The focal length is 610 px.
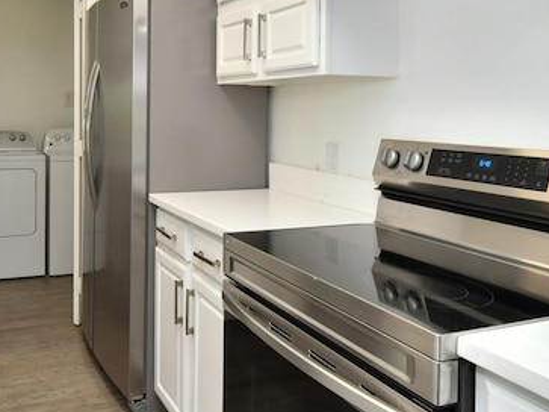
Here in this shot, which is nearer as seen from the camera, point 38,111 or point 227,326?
point 227,326

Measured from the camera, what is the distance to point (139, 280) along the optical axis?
244 centimetres

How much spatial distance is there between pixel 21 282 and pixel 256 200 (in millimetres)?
2689

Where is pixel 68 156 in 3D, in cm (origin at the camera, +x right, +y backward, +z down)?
(-156, -448, -37)

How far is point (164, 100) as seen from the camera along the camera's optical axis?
94.1 inches

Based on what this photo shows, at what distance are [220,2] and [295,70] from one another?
2.11 feet

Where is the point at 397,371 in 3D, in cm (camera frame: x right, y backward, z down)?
(20, -105, 27)

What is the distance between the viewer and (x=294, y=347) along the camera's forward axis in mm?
1357

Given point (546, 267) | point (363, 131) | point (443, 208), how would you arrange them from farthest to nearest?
point (363, 131) → point (443, 208) → point (546, 267)

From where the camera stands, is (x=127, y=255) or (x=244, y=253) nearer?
(x=244, y=253)

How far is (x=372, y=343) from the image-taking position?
3.64 feet

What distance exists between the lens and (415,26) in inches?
74.2

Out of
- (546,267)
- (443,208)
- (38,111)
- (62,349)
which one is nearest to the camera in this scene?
(546,267)

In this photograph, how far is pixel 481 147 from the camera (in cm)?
159

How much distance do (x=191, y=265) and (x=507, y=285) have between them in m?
1.08

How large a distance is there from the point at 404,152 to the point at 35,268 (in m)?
3.43

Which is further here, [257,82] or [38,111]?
[38,111]

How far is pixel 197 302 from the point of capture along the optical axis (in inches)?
79.6

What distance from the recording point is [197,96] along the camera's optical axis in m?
2.47

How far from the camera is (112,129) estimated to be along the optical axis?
8.31 ft

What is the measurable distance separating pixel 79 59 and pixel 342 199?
1.94 meters

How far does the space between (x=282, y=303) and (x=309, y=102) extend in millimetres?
1188

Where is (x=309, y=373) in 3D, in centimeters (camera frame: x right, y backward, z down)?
(7, -129, 34)
